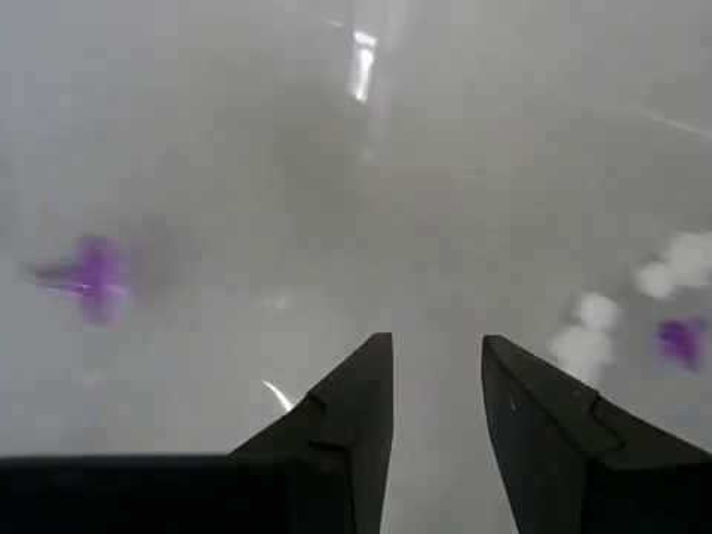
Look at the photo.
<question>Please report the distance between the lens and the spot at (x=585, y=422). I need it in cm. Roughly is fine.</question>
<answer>6 centimetres</answer>
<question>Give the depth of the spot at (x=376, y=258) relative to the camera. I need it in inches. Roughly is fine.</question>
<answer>6 inches</answer>
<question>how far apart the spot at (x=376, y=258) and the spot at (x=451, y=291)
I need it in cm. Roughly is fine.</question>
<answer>3 centimetres</answer>
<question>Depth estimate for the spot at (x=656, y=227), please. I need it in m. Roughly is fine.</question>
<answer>0.17 metres</answer>
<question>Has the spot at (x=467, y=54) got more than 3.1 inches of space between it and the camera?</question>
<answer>yes</answer>
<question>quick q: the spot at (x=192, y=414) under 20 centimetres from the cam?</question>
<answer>yes</answer>
